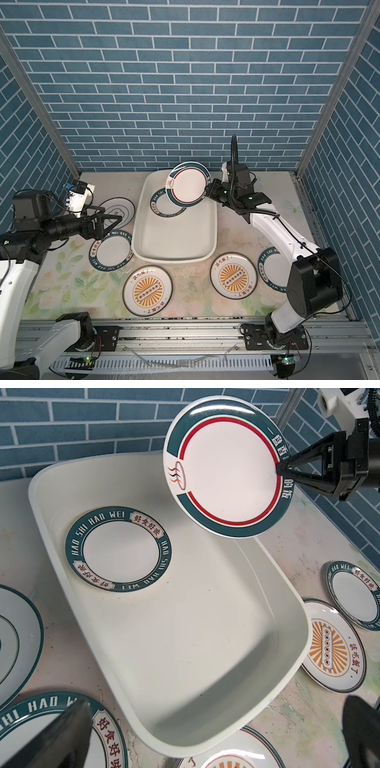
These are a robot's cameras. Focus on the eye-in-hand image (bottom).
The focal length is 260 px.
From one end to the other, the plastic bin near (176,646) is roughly 47.0 centimeters.
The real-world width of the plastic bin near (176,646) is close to 32.0 centimeters.
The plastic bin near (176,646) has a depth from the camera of 40.9 centimeters.
